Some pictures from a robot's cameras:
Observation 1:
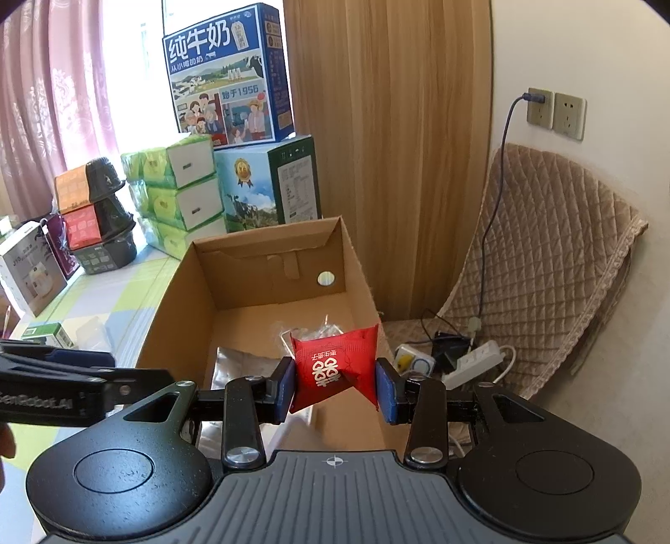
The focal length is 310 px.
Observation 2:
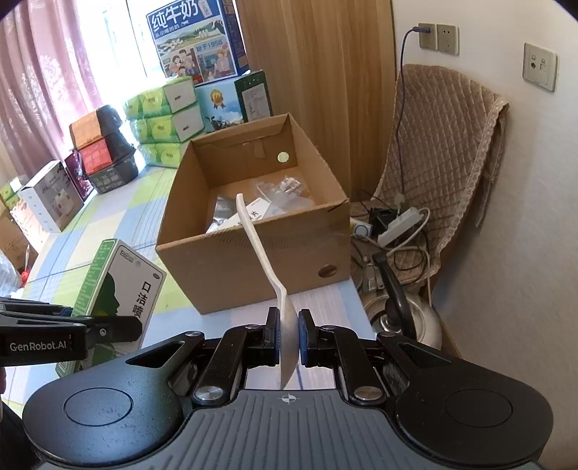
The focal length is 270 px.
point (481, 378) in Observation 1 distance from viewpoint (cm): 63.9
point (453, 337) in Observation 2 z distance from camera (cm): 87.4
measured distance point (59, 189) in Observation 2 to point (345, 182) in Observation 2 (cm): 103.5
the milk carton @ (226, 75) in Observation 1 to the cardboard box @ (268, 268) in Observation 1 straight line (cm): 37.4
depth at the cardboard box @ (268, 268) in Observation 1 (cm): 43.8
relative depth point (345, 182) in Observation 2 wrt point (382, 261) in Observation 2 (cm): 63.9
